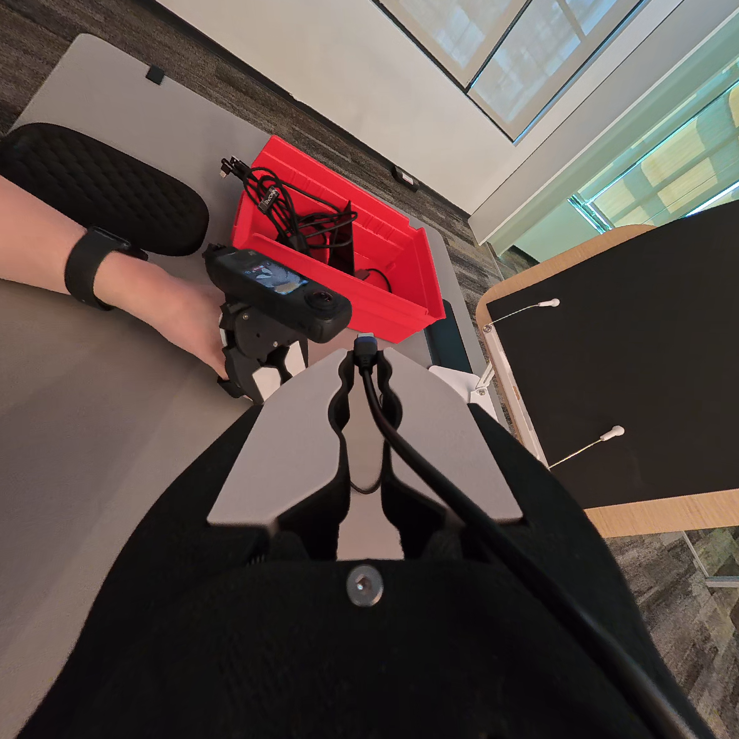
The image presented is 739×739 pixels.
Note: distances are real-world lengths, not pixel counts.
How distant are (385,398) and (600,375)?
0.37m

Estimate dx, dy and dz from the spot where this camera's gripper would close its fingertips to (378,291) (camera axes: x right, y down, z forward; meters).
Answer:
(0.013, -0.094, 0.254)

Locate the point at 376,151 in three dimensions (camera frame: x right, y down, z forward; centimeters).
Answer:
(6.5, -198.8, 283.2)

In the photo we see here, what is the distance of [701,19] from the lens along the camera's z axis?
2075 mm

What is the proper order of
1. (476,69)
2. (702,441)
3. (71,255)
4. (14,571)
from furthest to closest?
(476,69)
(702,441)
(71,255)
(14,571)

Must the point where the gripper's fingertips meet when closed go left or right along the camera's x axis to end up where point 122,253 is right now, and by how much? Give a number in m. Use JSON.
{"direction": "left", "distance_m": 0.210}

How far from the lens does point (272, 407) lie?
0.10 meters

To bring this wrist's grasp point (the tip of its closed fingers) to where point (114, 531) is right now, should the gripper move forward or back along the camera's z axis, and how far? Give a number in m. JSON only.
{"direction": "forward", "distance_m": 0.092}

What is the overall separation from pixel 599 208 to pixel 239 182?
4698 mm

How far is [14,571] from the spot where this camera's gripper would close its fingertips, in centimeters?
27.4

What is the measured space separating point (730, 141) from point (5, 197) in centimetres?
546.3

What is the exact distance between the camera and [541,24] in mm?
2229

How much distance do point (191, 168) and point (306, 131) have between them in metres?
2.34

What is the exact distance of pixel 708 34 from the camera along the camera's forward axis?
6.698ft

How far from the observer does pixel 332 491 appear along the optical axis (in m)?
0.07

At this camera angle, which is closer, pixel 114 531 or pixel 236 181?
pixel 114 531

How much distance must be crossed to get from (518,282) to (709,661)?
129.68 inches

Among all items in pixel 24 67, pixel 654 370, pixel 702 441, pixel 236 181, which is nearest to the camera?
pixel 702 441

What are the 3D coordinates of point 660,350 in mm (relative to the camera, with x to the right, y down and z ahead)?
(319, -20, 340)

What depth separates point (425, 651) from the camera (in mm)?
43

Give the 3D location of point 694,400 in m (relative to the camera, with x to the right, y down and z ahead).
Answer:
(0.327, 0.032, 0.312)

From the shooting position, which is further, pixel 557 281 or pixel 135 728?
pixel 557 281

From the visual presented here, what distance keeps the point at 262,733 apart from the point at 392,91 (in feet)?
10.50

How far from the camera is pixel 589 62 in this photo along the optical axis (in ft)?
7.95

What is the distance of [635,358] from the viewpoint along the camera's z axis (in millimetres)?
349

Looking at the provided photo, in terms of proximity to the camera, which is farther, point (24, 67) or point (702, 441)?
point (24, 67)

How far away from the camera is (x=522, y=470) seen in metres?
0.07
